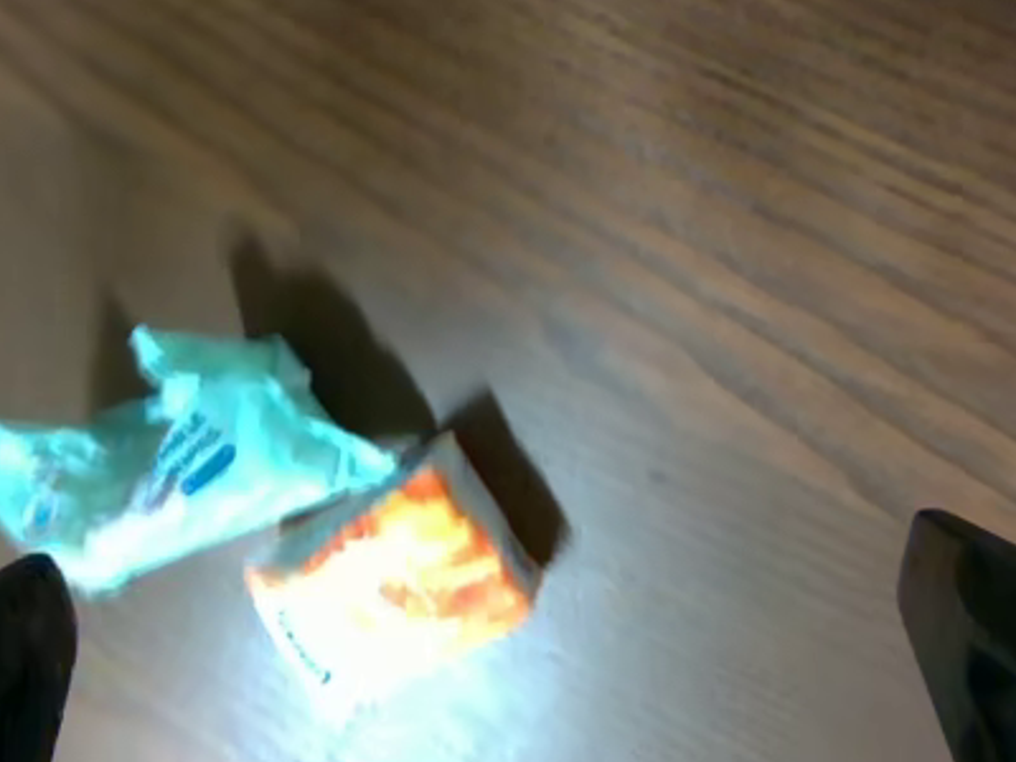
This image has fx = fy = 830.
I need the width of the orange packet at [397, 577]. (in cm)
~5.3 cm

